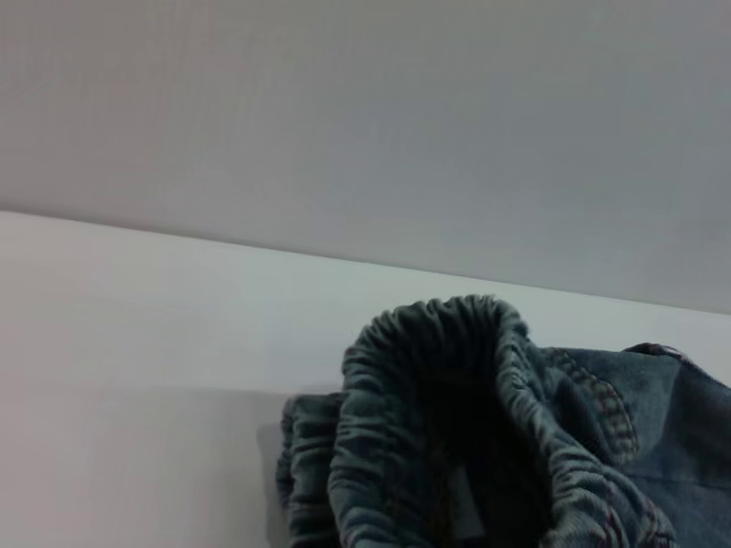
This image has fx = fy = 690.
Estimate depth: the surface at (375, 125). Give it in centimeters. Maybe 32.6cm.
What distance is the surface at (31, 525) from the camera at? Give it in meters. That's 0.206m.
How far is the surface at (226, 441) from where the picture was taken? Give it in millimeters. Its depth is about 254mm.
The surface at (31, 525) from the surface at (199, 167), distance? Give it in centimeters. Somewhere around 16.8cm.
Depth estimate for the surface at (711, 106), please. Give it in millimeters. Its depth is about 375mm.
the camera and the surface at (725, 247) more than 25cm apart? Yes.
